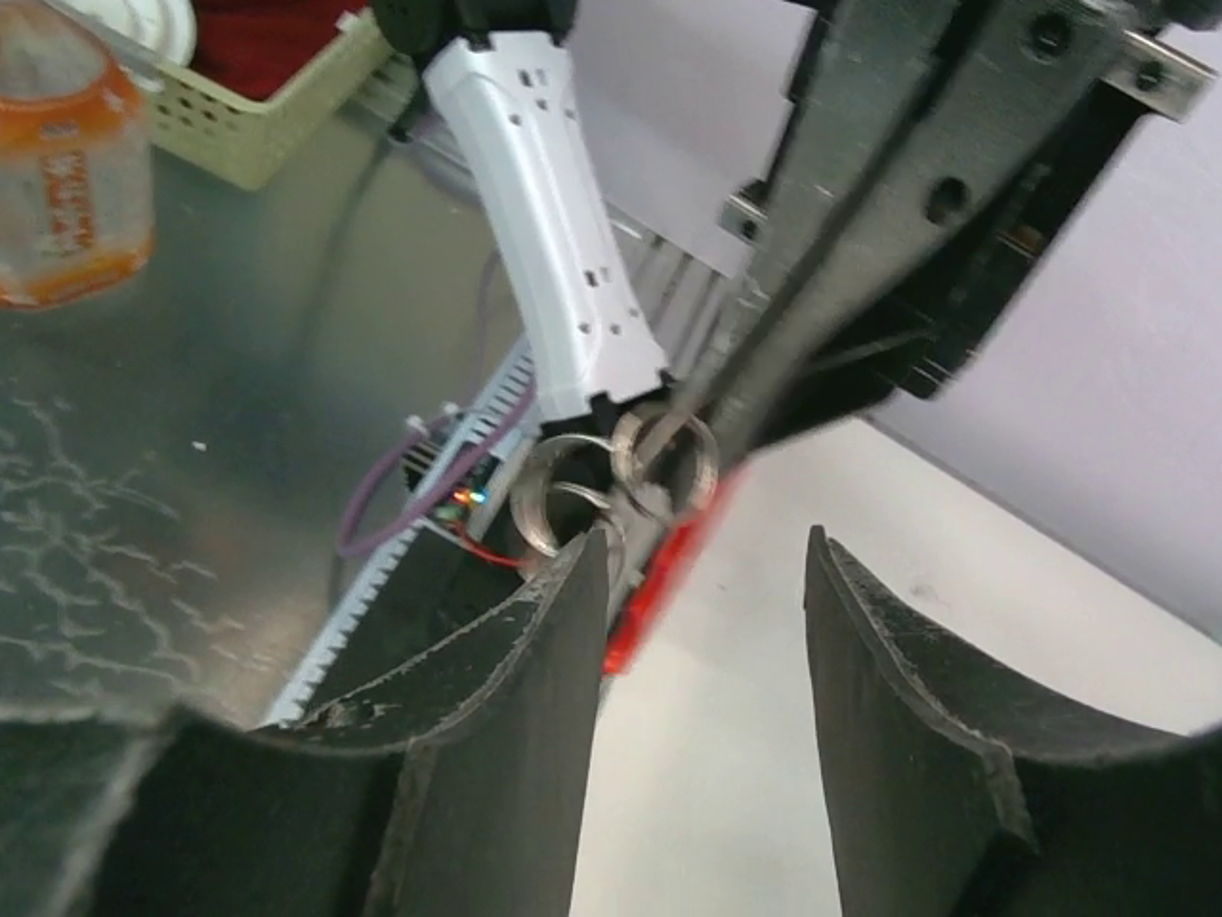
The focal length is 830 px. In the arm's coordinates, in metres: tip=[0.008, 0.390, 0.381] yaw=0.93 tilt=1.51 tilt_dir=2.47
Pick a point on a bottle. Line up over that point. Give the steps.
Bottle: pixel (23, 125)
Where the gripper would land: (389, 857)
Gap right in the image ≈ -0.241 m
Gap up in the image ≈ 0.266 m
Image right, in the arm's axes = (cos(yaw), sin(yaw)) = (cos(0.93), sin(0.93)) = (0.598, 0.802)
Image up, in the arm's axes = (-sin(yaw), cos(yaw)) = (-0.802, 0.598)
Move = gap right · image right + gap up · image up = -0.241 · (0.598, 0.802) + 0.266 · (-0.802, 0.598) = (-0.357, -0.034) m
New position = tip + move = (0.008, 0.390) + (-0.357, -0.034) = (-0.349, 0.356) m
Length of the move = √((-0.357)² + (-0.034)²) = 0.359 m
Lined up before moving (within 0.02 m)? 0.359 ≥ 0.02, so no
